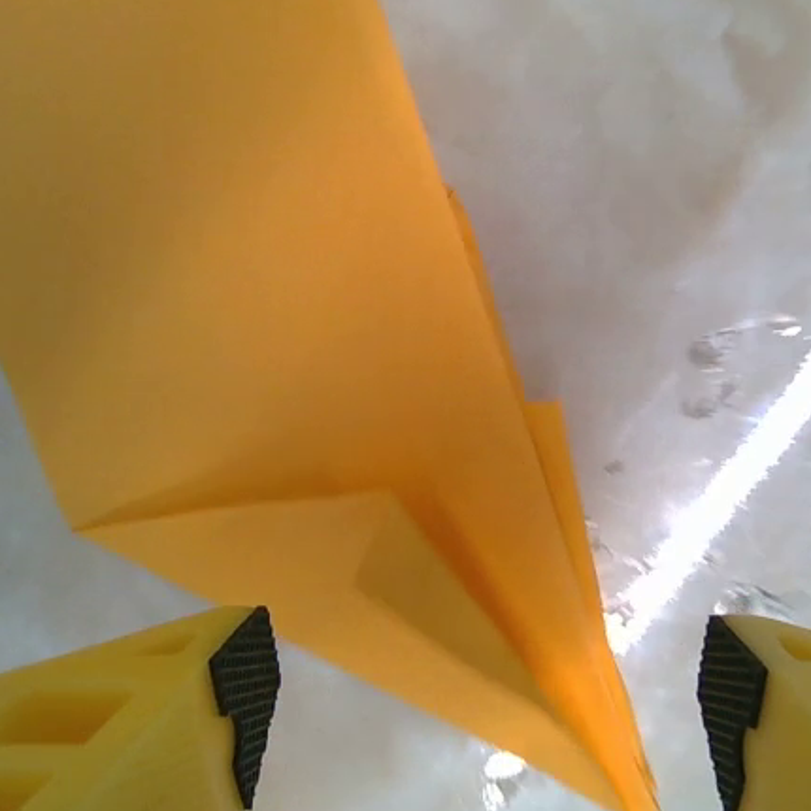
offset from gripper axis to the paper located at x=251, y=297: Left 4.3 centimetres, up 2.6 centimetres.
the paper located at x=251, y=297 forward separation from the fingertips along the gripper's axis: 5.7 centimetres.
